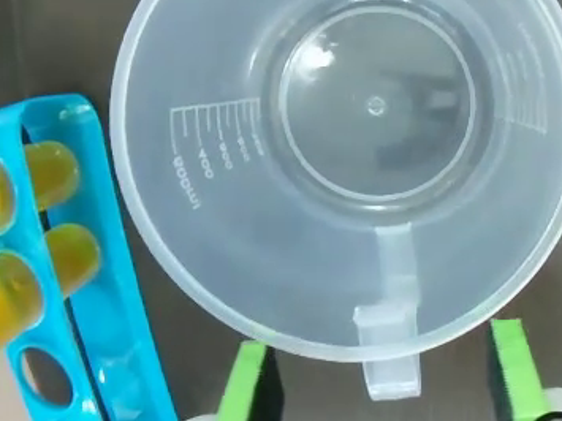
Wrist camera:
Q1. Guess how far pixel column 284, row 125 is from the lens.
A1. 21.7 cm.

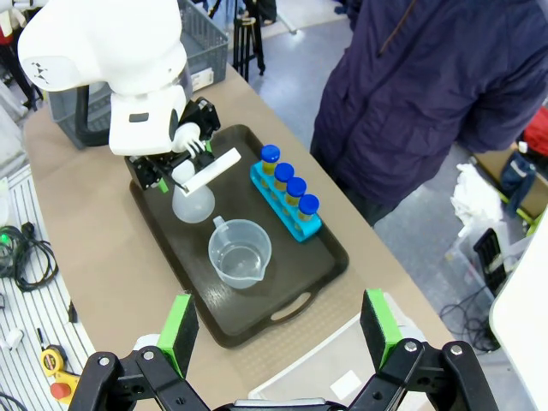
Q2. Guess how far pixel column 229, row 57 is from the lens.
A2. 213.0 cm.

